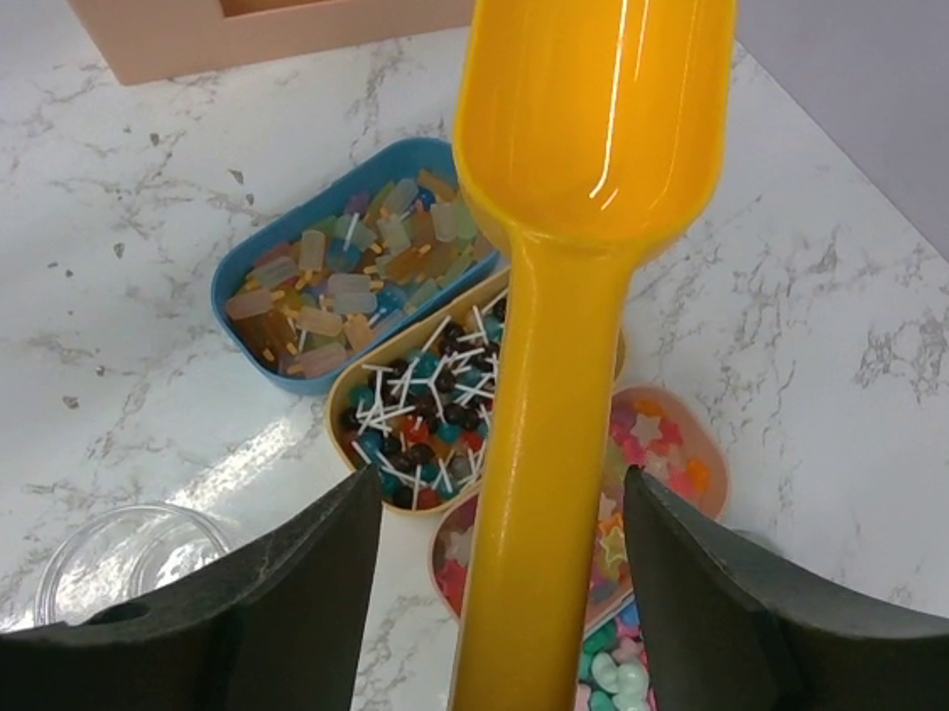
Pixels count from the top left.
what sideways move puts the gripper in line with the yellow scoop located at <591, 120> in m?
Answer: It comes to 0.023 m right.
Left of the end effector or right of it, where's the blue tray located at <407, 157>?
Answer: Left for the blue tray located at <407, 157>.
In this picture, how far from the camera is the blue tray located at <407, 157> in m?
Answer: Depth: 0.441 m.
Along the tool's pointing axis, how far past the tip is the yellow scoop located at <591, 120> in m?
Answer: Close to 0.077 m.
